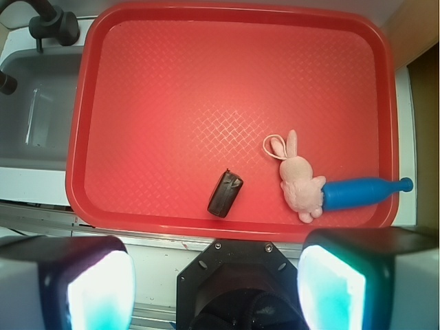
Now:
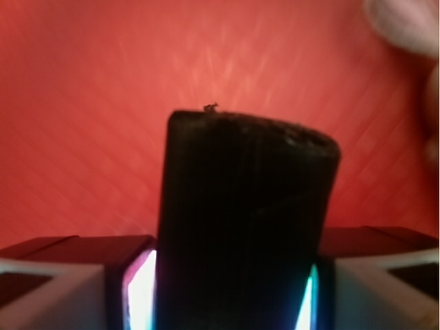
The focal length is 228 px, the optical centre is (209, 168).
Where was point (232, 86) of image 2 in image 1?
[227, 156]
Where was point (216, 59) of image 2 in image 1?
[224, 148]
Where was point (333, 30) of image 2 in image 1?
[257, 147]
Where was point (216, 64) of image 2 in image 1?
[224, 149]
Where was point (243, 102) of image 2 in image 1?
[229, 161]
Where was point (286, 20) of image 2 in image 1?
[245, 142]
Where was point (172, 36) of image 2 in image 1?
[214, 139]
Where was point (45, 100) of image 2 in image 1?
[170, 146]
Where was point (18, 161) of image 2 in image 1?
[154, 162]
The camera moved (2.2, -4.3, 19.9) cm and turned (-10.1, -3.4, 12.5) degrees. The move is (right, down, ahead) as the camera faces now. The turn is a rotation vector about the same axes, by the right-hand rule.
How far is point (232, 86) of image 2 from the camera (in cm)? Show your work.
In image 1: (227, 156)
Lens distortion: small
Without the rotation = (227, 156) rotated by (10.1, 3.4, -12.5) degrees = (234, 110)
Disparity in y = 110 - 86 = 24 px
Pixels from centre = 110 - 168 = -58 px
Depth = (focal length × move down - pixels from centre × move ahead) / disparity = (228 × (-4.3) - (-58) × 19.9) / 24 = (-980.4 - (-1154.2)) / 24 = 173.8 / 24 = 7.2 cm
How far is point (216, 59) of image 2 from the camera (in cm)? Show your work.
In image 1: (224, 148)
Lens distortion: small
Without the rotation = (224, 148) rotated by (10.1, 3.4, -12.5) degrees = (229, 102)
Disparity in y = 102 - 59 = 43 px
Pixels from centre = 102 - 168 = -66 px
Depth = (focal length × move down - pixels from centre × move ahead) / disparity = (228 × (-4.3) - (-66) × 19.9) / 43 = (-980.4 - (-1313.4)) / 43 = 333 / 43 = 7.7 cm
